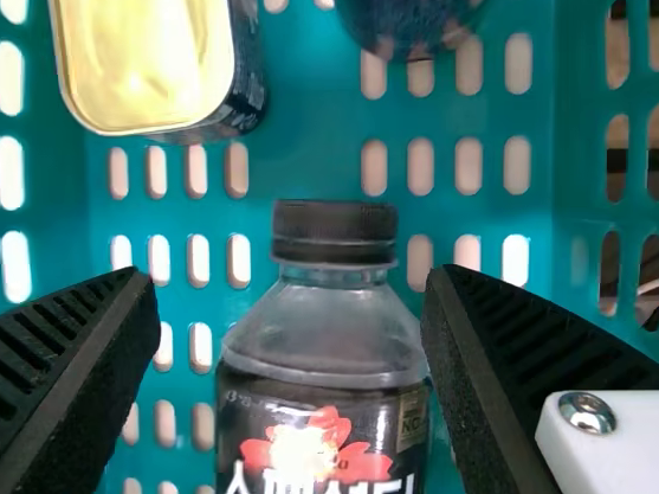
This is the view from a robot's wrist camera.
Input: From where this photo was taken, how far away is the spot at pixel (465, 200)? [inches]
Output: 7.0 inches
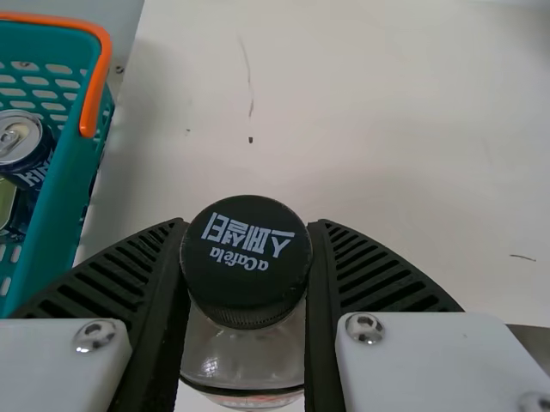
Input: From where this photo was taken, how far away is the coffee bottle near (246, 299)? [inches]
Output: 3.6 inches
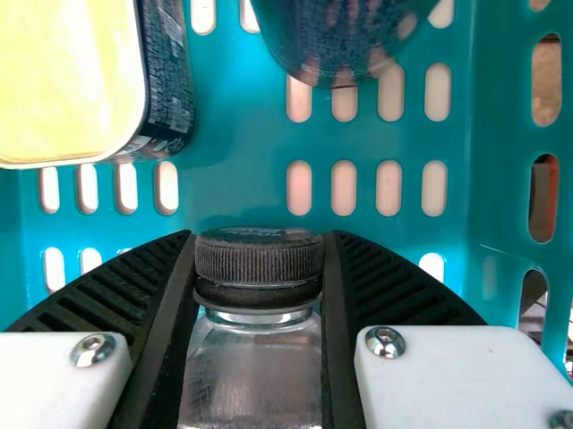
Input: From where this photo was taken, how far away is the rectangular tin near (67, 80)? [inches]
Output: 3.7 inches
